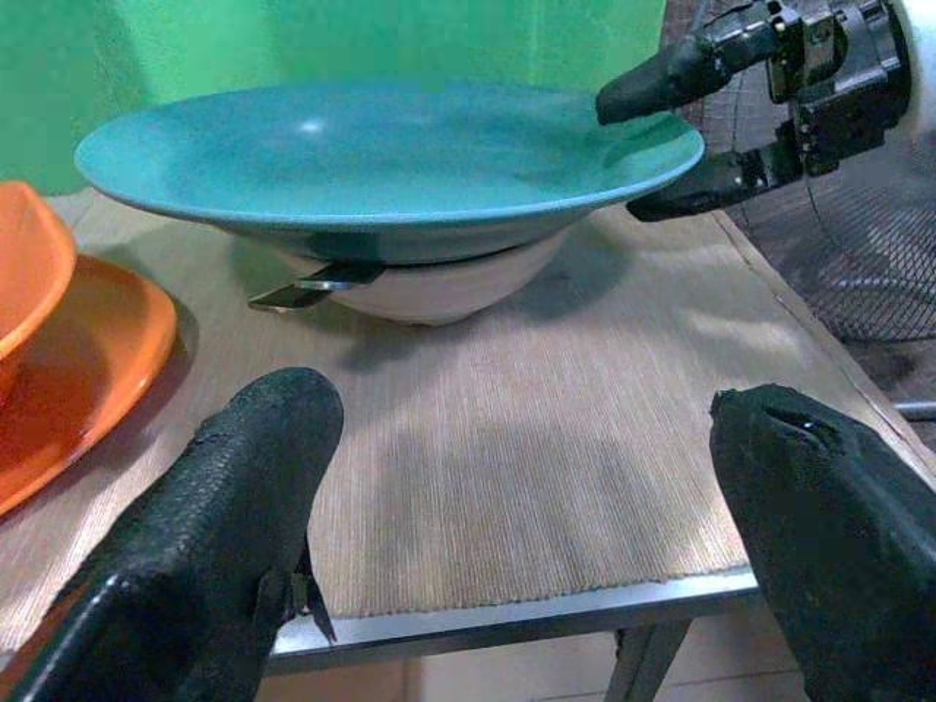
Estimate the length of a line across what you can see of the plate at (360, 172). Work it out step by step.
Real size ≈ 17.5 cm
Opposite edges: (84, 172), (682, 172)
Apparent size = 682 − 84 = 598 px
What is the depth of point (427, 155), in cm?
31.2
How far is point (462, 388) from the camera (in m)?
0.245
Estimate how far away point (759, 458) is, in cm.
8.5
